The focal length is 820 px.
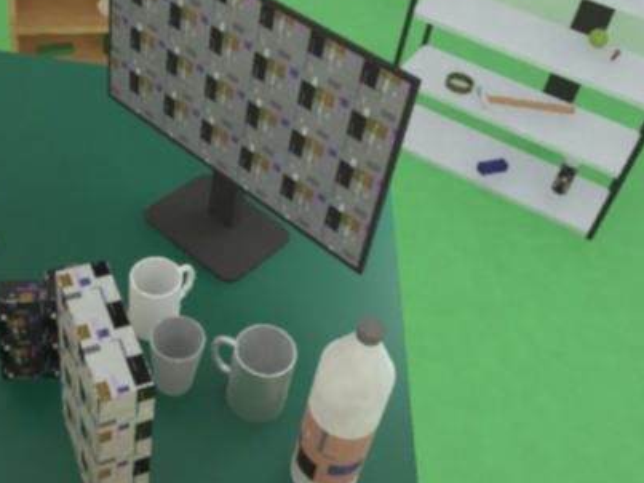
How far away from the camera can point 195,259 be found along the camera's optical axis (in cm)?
135.5

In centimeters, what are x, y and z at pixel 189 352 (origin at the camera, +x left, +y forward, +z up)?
(19.2, 118.8, -15.8)

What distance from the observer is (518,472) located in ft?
7.065

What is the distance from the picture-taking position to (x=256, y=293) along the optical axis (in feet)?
4.389

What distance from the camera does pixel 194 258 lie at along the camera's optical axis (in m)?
1.356

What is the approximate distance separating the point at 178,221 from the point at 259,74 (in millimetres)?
358

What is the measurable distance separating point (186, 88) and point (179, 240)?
260 mm

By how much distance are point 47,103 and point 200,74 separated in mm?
493

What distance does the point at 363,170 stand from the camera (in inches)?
44.28

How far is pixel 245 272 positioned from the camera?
135.2 centimetres

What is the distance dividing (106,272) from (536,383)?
5.515 feet

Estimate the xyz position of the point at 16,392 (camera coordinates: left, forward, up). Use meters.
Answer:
(0.426, 1.135, -0.210)

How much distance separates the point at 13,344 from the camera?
3.581 ft

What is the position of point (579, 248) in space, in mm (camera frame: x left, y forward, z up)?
(-821, 2767, -15)

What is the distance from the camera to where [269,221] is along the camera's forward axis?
56.77 inches

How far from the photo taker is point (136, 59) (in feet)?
4.341
